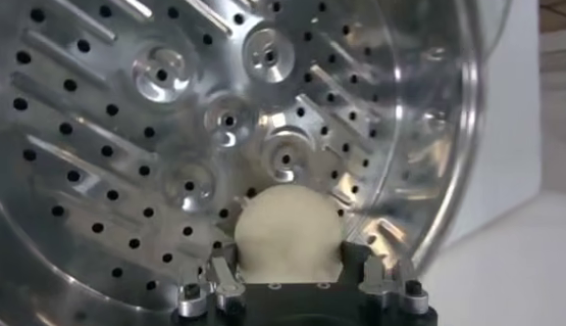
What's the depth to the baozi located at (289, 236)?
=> 23cm
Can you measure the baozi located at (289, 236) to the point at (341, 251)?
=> 4cm
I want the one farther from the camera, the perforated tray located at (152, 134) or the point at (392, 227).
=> the point at (392, 227)
